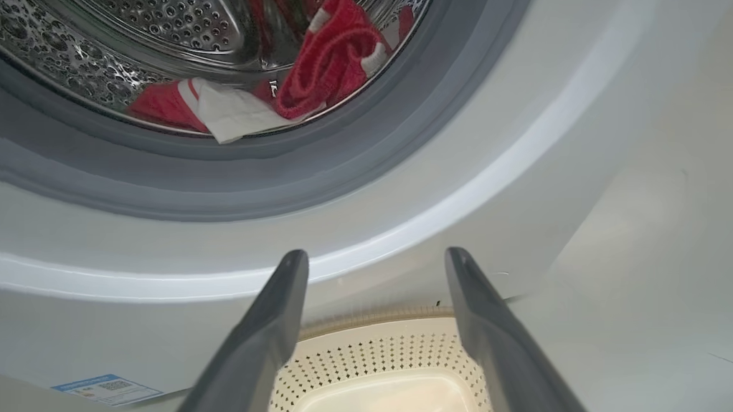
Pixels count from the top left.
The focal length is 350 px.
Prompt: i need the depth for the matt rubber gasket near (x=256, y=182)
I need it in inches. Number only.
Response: 8.5

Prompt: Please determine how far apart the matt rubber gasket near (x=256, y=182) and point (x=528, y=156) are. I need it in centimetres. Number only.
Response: 17.5

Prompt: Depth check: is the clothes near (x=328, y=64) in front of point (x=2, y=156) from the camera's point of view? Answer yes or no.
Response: No.

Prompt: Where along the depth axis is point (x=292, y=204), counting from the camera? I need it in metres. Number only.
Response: 0.218

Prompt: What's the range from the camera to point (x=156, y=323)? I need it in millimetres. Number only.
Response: 252

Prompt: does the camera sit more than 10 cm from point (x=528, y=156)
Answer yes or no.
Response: Yes.

